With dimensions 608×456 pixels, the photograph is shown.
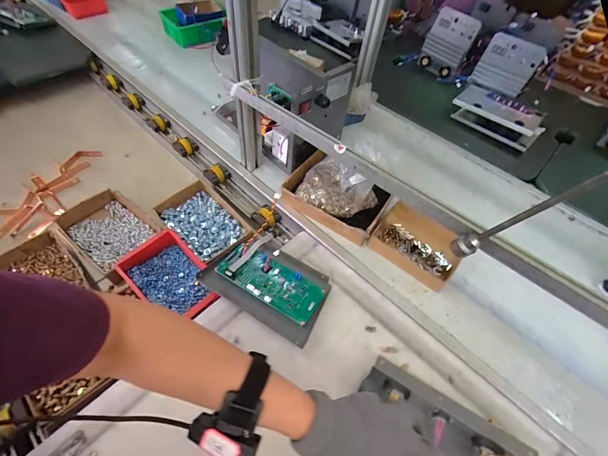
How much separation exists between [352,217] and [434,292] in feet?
0.728

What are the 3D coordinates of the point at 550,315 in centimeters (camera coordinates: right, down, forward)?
(47.9, 16.9, 62.1)

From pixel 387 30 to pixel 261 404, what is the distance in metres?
1.446

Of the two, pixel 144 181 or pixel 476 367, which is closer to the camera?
pixel 476 367

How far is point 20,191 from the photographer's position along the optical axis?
800 millimetres

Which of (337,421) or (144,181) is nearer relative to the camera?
(337,421)

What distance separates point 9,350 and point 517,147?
1.110 meters

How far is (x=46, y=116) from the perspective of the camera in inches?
39.47

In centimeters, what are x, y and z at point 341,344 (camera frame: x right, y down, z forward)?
(6.5, 20.7, 55.7)

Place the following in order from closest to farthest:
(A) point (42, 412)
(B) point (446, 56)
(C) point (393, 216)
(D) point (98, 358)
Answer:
(D) point (98, 358) → (A) point (42, 412) → (C) point (393, 216) → (B) point (446, 56)

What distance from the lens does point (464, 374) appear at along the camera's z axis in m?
0.543

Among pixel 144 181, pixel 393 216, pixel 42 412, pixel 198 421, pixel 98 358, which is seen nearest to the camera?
pixel 98 358

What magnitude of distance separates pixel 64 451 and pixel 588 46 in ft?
5.715

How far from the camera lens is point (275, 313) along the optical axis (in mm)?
550

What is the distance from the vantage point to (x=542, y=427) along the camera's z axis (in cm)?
51.2

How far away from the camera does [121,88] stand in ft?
3.180

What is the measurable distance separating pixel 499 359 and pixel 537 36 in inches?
44.46

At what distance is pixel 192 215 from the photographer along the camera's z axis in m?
0.745

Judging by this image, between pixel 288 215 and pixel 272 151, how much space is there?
18.9 cm

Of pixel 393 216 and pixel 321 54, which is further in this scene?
pixel 321 54

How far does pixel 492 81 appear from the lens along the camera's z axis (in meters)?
0.998

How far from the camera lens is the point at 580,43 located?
1.075 metres

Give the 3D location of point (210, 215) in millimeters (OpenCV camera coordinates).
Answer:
(-233, -31, 750)
